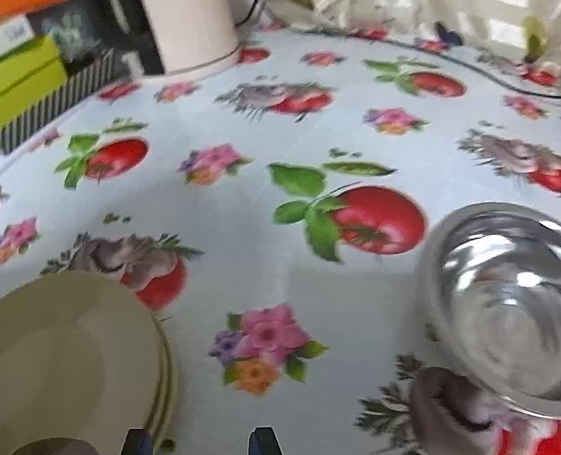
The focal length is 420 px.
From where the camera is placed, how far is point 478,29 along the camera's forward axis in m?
0.481

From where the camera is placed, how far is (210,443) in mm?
178

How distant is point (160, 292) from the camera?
0.249 m

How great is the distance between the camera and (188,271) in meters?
0.259

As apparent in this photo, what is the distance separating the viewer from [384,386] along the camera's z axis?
19.4cm

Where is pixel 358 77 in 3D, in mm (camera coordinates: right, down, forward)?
(92, -173, 450)

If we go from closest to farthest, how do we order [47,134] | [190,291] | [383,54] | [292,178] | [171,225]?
[190,291]
[171,225]
[292,178]
[47,134]
[383,54]

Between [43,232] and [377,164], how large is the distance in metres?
0.277

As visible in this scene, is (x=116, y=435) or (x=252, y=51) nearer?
(x=116, y=435)

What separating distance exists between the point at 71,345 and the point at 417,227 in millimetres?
228

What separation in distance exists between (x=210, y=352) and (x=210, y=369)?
0.011 m

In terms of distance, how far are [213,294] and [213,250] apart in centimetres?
3.7

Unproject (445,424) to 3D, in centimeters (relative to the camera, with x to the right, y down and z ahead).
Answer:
(8.5, 8.9, 17.7)

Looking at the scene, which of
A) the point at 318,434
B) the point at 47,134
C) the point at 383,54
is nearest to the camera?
the point at 318,434

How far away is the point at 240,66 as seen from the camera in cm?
50.3

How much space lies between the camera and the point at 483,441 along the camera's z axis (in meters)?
0.168

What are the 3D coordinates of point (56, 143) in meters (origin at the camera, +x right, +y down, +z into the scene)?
(-0.245, -0.108, 0.423)

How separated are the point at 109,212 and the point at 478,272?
268 millimetres

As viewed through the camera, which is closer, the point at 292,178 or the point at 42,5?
the point at 292,178

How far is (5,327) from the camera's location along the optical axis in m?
0.211

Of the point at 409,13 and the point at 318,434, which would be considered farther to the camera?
the point at 409,13

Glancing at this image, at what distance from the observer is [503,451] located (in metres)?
0.163

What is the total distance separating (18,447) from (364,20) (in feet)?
2.077
